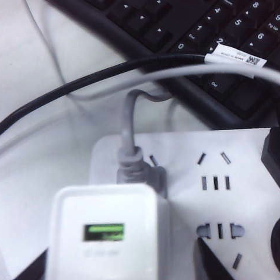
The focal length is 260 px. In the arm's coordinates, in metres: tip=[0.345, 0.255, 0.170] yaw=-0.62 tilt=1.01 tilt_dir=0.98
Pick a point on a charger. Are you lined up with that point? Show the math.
Charger: at (108, 233)
Where the gripper would land, going straight down: (130, 242)
Gap right in the picture ≈ -0.004 m
Gap up in the picture ≈ 0.001 m
Picture right, in the arm's axes = (cos(yaw), sin(yaw)) = (cos(-0.62), sin(-0.62)) = (0.814, -0.581)
Picture up, in the arm's axes = (-sin(yaw), cos(yaw)) = (0.581, 0.814)
Move = gap right · picture right + gap up · picture up = -0.004 · (0.814, -0.581) + 0.001 · (0.581, 0.814) = (-0.003, 0.003) m
Target = tip + move = (0.345, 0.255) + (-0.003, 0.003) = (0.342, 0.258) m
Length of the move = √((-0.003)² + 0.003²) = 0.004 m
Lined up (within 0.02 m)? 0.004 < 0.02, so yes
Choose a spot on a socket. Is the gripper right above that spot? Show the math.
Socket: at (216, 157)
Where the gripper would land, going straight down: (130, 242)
Gap right in the picture ≈ 0.041 m
Gap up in the picture ≈ 0.051 m
Picture right, in the arm's axes = (cos(yaw), sin(yaw)) = (cos(-0.62), sin(-0.62)) = (0.814, -0.581)
Picture up, in the arm's axes = (-sin(yaw), cos(yaw)) = (0.581, 0.814)
Move = gap right · picture right + gap up · picture up = 0.041 · (0.814, -0.581) + 0.051 · (0.581, 0.814) = (0.063, 0.018) m
Target = tip + move = (0.345, 0.255) + (0.063, 0.018) = (0.408, 0.273) m
Length of the move = √(0.063² + 0.018²) = 0.066 m
Lined up (within 0.02 m)? 0.066 ≥ 0.02, so no
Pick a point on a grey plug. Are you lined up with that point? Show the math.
Grey plug: at (137, 167)
Where the gripper would land, going straight down: (130, 242)
Gap right in the picture ≈ 0.000 m
Gap up in the picture ≈ 0.032 m
Picture right, in the arm's axes = (cos(yaw), sin(yaw)) = (cos(-0.62), sin(-0.62)) = (0.814, -0.581)
Picture up, in the arm's axes = (-sin(yaw), cos(yaw)) = (0.581, 0.814)
Move = gap right · picture right + gap up · picture up = 0.000 · (0.814, -0.581) + 0.032 · (0.581, 0.814) = (0.019, 0.026) m
Target = tip + move = (0.345, 0.255) + (0.019, 0.026) = (0.364, 0.281) m
Length of the move = √(0.019² + 0.026²) = 0.032 m
Lined up (within 0.02 m)? 0.032 ≥ 0.02, so no
